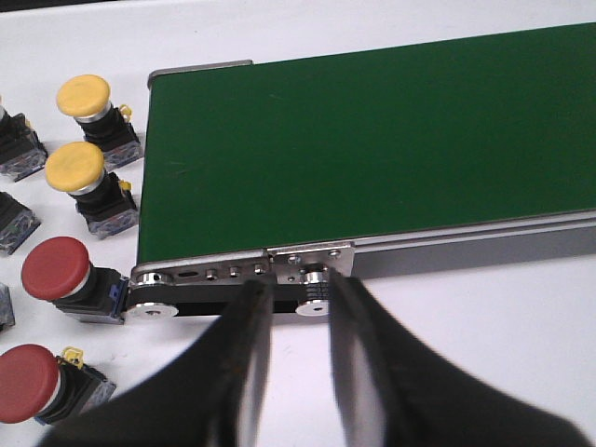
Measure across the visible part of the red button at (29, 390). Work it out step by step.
Real size ≈ 3.6 cm
Edges: (29, 345), (29, 417)
Size in pixels = 417 - 345 = 72 px
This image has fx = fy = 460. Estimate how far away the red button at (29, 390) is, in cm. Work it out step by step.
Distance from the camera = focal length · real size / size in pixels = 460 · 3.6 / 72 = 23.0 cm
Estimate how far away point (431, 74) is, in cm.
32.6
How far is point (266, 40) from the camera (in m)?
0.457
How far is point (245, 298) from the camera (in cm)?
10.8
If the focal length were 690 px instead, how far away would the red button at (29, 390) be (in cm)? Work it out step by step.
Distance from the camera = focal length · real size / size in pixels = 690 · 3.6 / 72 = 34.5 cm
